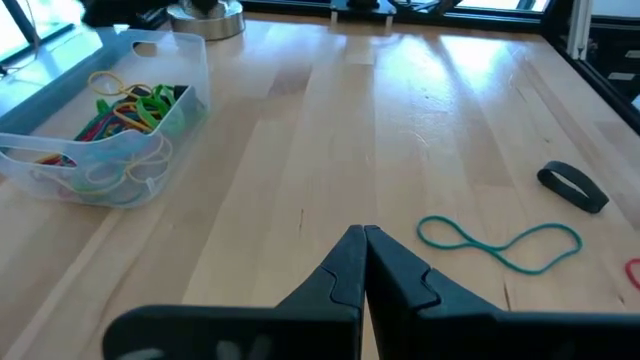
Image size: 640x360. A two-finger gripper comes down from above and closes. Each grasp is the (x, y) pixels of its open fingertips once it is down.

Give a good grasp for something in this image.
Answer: [[544, 199], [601, 184]]

